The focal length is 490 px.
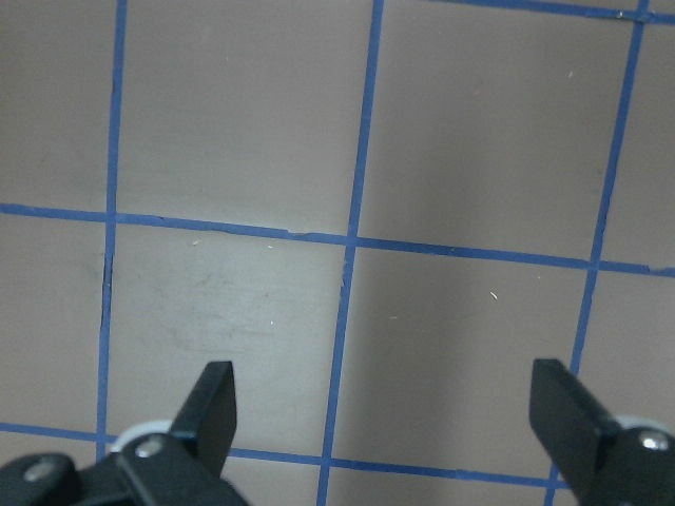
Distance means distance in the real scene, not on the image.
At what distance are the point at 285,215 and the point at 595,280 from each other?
312 mm

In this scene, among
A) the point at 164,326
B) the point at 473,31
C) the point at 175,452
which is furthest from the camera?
the point at 164,326

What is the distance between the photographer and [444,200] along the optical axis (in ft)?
1.567

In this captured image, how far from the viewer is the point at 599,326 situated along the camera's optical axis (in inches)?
19.36

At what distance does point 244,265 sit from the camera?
1.608ft

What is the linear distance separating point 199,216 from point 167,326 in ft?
0.386

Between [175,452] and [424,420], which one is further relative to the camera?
[424,420]

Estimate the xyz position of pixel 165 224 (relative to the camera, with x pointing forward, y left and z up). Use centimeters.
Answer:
(48.6, 17.8, 2.7)

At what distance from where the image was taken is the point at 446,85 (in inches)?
18.24

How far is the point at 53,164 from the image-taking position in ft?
1.576

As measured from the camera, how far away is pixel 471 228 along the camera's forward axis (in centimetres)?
48.1

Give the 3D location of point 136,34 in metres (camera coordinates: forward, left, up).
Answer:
(0.462, 0.197, 0.204)

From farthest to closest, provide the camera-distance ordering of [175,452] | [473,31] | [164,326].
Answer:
[164,326]
[473,31]
[175,452]

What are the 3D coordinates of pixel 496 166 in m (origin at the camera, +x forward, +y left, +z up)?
(0.472, -0.143, 0.082)

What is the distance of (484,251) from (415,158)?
0.113m

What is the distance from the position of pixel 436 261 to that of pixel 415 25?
0.223m

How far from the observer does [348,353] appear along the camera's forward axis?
500 millimetres

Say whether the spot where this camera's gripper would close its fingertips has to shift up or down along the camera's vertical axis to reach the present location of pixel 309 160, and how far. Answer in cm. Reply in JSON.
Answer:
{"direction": "up", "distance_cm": 12.6}

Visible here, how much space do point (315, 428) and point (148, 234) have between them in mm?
260

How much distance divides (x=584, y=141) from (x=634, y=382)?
24.8 centimetres

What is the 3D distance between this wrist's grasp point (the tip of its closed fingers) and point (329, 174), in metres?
0.338

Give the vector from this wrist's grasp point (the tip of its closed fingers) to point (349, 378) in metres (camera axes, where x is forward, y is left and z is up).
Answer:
(0.344, 0.008, -0.092)

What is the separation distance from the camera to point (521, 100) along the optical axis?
464mm

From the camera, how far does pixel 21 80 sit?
1.542ft

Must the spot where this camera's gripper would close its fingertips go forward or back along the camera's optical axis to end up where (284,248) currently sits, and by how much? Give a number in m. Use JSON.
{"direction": "forward", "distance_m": 0.328}

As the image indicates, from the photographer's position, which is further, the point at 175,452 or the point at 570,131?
the point at 570,131
